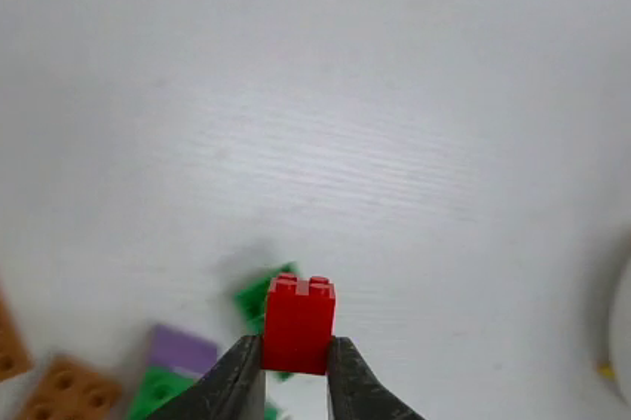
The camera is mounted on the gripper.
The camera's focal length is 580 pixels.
[request] Grasp planning: width of the red brick? Give it in metres. Digits only.
[reply] 0.017
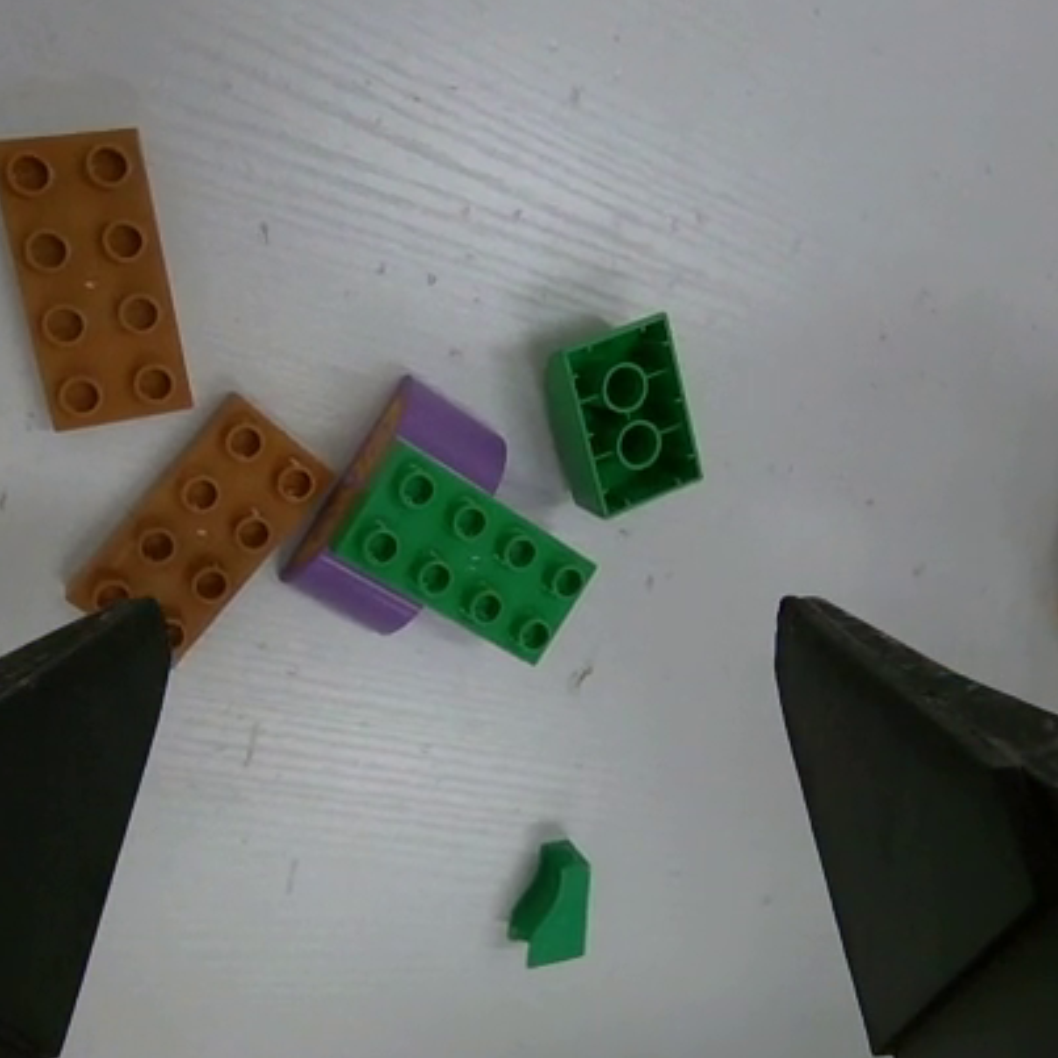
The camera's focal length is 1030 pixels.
[request] Grasp planning: width of the small dark green wedge? Give it in metres. Digits only.
[reply] 0.022
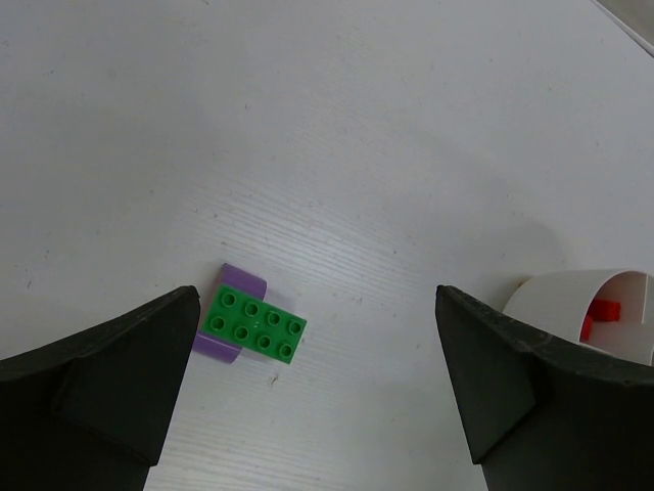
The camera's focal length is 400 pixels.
[request] Grasp planning: width of the flat green brick at (x=253, y=325)? Give it in metres. Digits only.
[reply] 0.030
